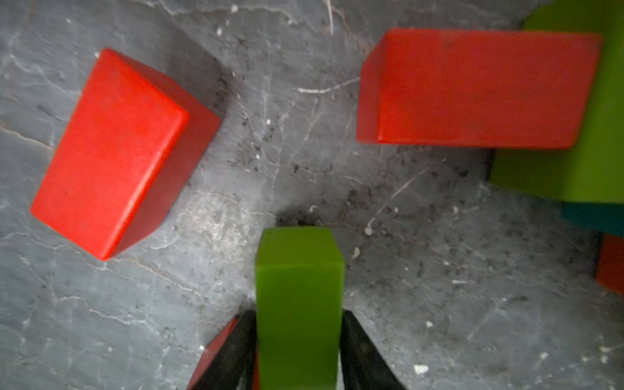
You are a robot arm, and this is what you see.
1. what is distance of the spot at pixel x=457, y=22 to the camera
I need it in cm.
roughly 8.5 cm
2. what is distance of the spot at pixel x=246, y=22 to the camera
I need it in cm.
roughly 8.6 cm
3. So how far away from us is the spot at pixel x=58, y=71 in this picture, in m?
roughly 0.092 m
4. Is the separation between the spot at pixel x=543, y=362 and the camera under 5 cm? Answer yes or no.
no
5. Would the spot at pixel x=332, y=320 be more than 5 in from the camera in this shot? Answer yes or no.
no
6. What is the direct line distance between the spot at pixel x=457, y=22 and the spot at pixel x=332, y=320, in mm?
roughly 115 mm
